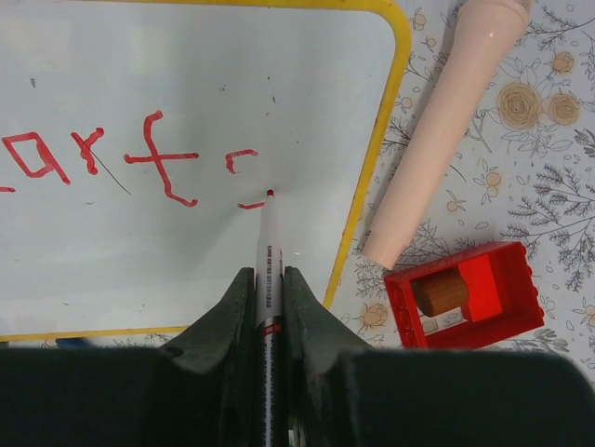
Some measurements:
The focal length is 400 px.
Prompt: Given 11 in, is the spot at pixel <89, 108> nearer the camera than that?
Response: yep

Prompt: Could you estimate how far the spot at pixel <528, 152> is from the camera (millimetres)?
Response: 347 mm

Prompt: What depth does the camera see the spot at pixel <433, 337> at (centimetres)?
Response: 31.8 cm

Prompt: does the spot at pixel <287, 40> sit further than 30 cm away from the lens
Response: nope

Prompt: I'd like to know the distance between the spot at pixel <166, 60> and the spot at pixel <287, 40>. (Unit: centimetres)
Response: 4.4 cm

